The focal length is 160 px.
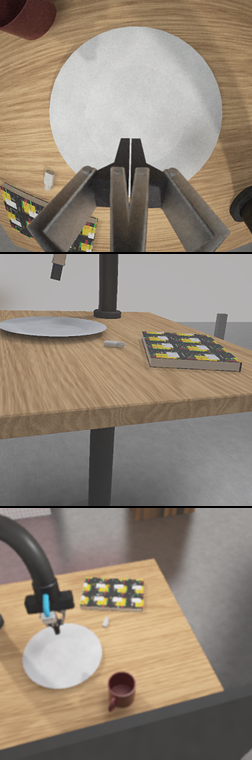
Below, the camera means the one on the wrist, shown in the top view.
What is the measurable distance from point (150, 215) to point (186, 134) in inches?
6.68

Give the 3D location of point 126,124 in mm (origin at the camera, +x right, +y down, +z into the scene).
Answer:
(0, -3, 230)

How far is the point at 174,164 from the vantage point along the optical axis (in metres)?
0.233

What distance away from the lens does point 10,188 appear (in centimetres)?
27.6

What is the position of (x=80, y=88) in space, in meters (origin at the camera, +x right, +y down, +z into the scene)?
(-0.064, -0.053, 0.219)

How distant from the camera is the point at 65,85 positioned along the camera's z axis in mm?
214

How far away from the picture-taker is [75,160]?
0.784 ft

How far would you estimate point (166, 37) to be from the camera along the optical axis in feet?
0.619

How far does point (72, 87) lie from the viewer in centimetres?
21.7

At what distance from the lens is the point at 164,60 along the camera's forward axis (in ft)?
0.661

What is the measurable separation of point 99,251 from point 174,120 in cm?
36.0

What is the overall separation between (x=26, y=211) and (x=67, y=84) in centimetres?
29.3

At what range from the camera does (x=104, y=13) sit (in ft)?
0.652

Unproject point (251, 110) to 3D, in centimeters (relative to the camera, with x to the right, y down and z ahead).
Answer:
(21.1, -2.6, 21.3)

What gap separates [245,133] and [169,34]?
0.203 metres

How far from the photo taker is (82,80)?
215 millimetres

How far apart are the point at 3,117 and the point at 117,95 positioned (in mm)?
229
